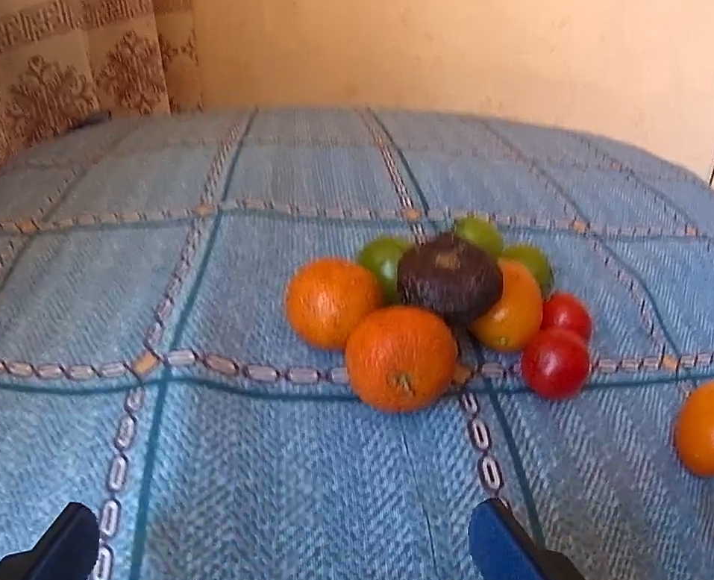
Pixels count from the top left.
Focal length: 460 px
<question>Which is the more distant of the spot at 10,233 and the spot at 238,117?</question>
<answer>the spot at 238,117</answer>
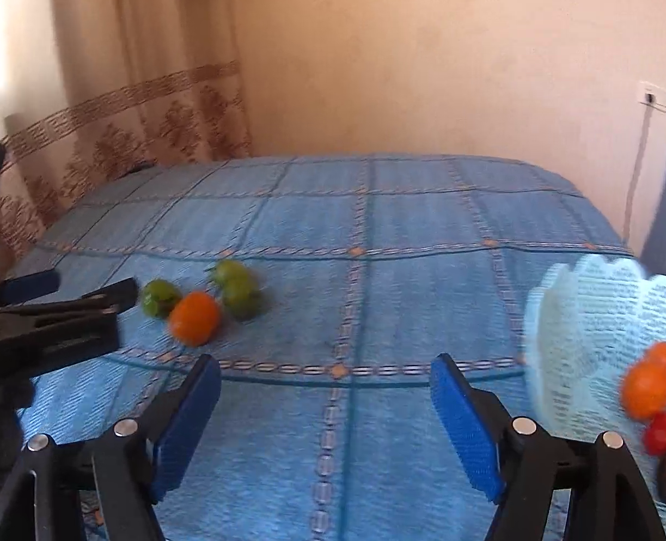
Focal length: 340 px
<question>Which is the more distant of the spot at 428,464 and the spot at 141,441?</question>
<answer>the spot at 428,464</answer>
